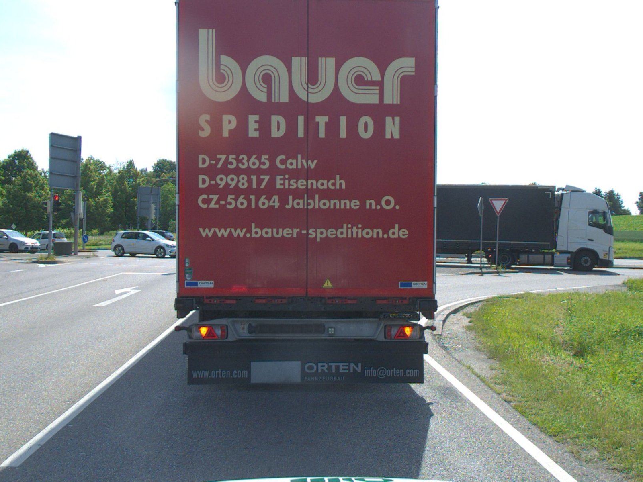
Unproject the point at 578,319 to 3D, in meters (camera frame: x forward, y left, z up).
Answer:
(13.04, -5.11, -1.49)

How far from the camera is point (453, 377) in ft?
23.6

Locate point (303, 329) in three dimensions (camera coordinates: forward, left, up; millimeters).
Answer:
(6504, 184, -851)

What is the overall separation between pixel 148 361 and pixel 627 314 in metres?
9.72

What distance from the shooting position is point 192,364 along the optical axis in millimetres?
6231

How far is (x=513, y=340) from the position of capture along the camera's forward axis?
968 centimetres

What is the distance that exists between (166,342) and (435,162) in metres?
4.75

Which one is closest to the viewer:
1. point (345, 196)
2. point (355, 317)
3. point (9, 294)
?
point (345, 196)

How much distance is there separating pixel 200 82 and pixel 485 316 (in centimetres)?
862

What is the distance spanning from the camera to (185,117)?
6201mm

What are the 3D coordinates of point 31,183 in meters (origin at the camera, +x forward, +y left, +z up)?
(71.86, 32.39, 6.14)

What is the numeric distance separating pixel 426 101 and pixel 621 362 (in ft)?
15.9

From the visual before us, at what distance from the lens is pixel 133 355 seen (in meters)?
8.11

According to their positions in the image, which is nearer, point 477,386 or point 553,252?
point 477,386

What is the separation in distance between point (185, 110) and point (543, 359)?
5.21m

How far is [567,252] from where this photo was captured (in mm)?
32018

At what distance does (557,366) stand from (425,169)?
3.07 m

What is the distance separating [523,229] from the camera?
29182 mm

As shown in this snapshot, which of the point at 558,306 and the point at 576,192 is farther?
the point at 576,192

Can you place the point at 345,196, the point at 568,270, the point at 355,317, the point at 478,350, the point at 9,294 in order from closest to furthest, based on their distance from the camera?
1. the point at 345,196
2. the point at 355,317
3. the point at 478,350
4. the point at 9,294
5. the point at 568,270

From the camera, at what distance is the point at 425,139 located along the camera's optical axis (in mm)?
6347

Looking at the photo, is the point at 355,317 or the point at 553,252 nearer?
the point at 355,317

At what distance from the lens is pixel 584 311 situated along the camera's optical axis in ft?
46.0
